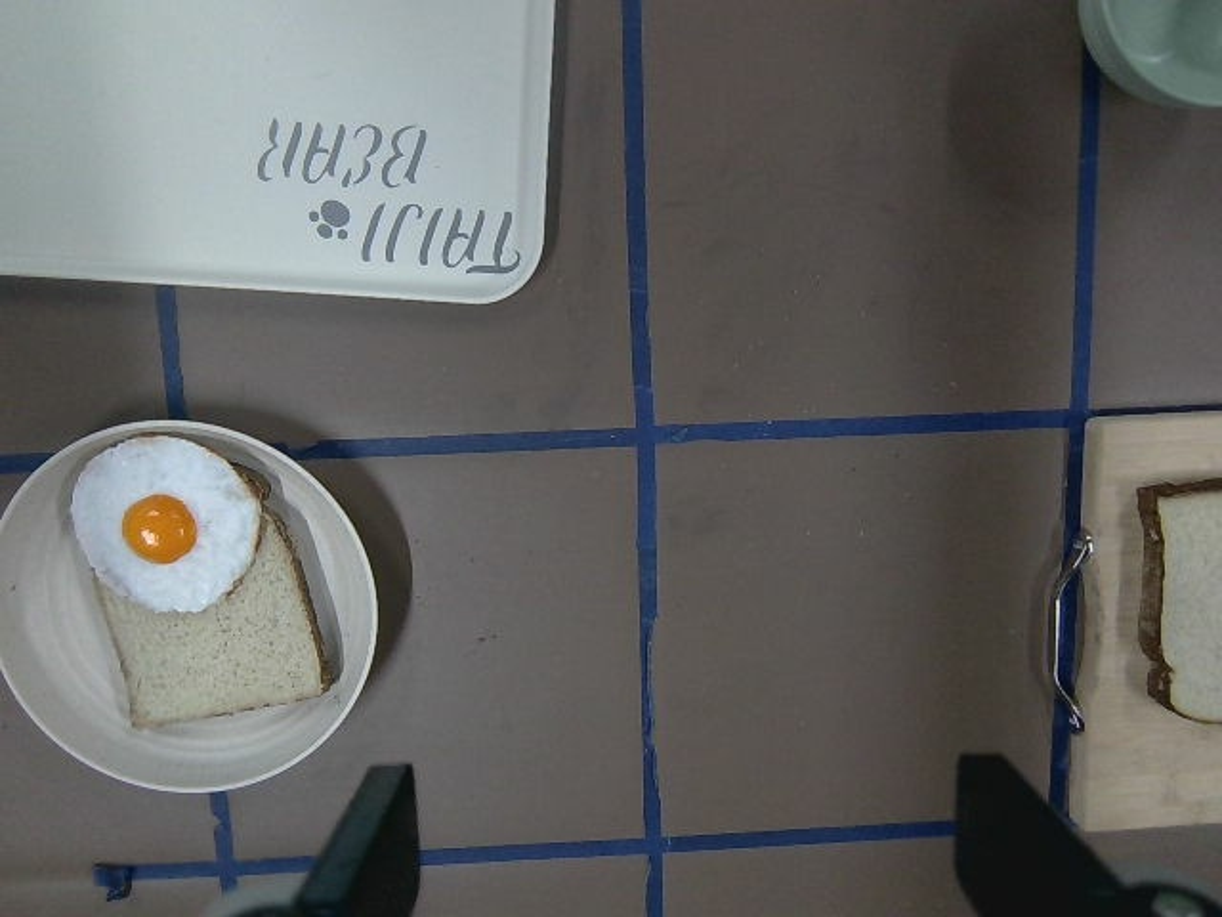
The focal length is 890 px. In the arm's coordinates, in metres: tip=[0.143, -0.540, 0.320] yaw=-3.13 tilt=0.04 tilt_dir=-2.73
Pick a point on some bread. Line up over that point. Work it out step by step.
Bread: at (1180, 514)
Going straight down, the gripper lands at: (616, 511)
Error right in the picture ~ 0.293 m
Error up in the picture ~ -0.007 m
Picture right, in the arm's axes = (cos(yaw), sin(yaw)) = (cos(-3.13), sin(-3.13)) = (-1.000, -0.012)
Picture up, in the arm's axes = (-sin(yaw), cos(yaw)) = (0.012, -1.000)
Move = error right * picture right + error up * picture up = 0.293 * (-1.000, -0.012) + (-0.007) * (0.012, -1.000) = (-0.293, 0.003) m
New position = tip + move = (0.143, -0.540) + (-0.293, 0.003) = (-0.150, -0.537) m
Distance to move = sqrt((-0.293)**2 + 0.003**2) = 0.293 m
Lined up to begin with (within 0.02 m)? 0.293 >= 0.02, so no
